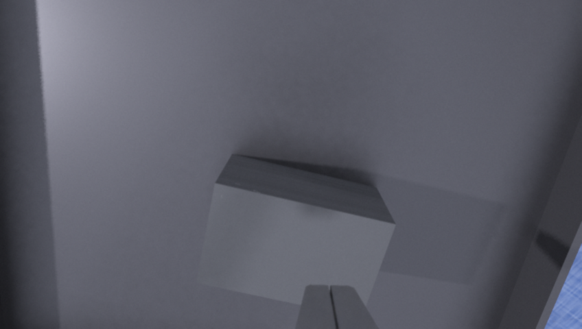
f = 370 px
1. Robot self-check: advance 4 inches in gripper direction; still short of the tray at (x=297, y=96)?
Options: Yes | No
No
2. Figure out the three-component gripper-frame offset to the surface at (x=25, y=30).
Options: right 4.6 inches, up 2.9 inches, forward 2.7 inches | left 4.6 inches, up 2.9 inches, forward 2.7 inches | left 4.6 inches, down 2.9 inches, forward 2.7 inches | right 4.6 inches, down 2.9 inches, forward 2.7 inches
left 4.6 inches, up 2.9 inches, forward 2.7 inches
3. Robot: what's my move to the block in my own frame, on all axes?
left 0.4 inches, up 0.2 inches, forward 1.1 inches
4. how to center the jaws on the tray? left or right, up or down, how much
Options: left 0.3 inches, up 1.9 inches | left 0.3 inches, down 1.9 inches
left 0.3 inches, up 1.9 inches
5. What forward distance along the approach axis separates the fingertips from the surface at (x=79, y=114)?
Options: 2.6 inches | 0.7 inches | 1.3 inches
2.6 inches
